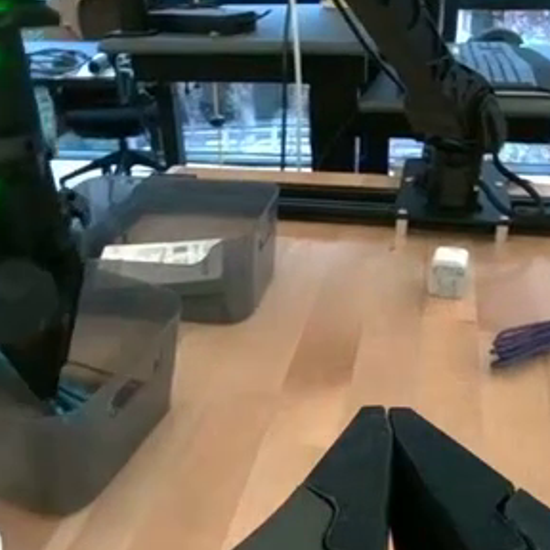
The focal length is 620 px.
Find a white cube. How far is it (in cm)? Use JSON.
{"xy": [449, 260], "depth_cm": 54.9}
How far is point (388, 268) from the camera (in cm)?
60.3
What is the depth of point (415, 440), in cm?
9.0
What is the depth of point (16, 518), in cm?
34.1
